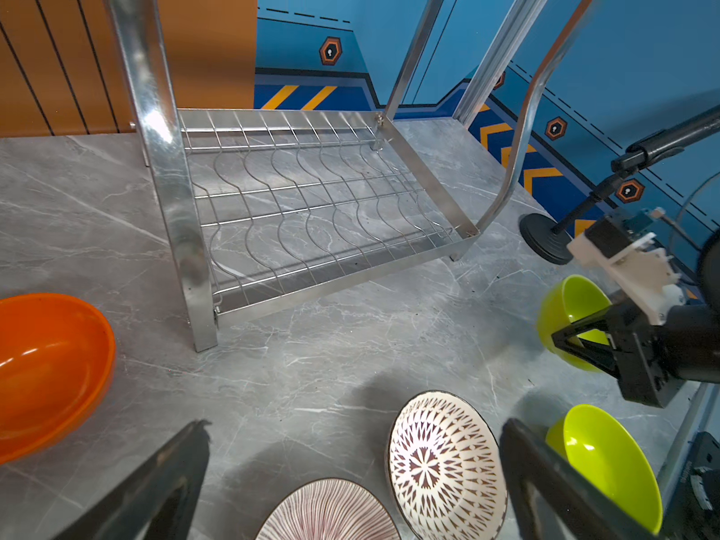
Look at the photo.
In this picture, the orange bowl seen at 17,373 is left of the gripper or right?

Left!

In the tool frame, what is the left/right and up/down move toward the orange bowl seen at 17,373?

It's 0.256m to the left and 0.084m down in the gripper's frame.

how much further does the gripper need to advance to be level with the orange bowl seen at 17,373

Roughly 0.107m ahead of the tips.

